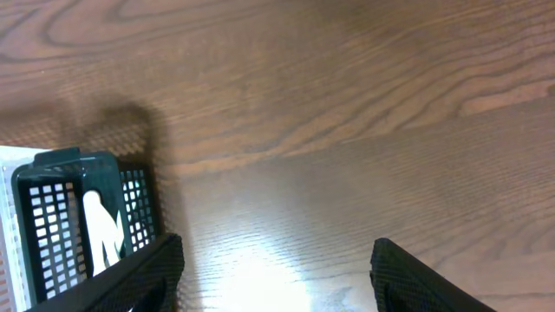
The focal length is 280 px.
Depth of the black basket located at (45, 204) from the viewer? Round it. It's 34cm away.
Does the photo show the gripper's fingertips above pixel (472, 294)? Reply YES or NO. YES.
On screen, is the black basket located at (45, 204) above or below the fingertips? In the photo, the black basket located at (45, 204) is above the fingertips.
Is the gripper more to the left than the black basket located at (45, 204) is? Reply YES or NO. NO.
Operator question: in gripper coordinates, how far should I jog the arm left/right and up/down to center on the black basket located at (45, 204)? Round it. Move the gripper 28cm left and 12cm down.
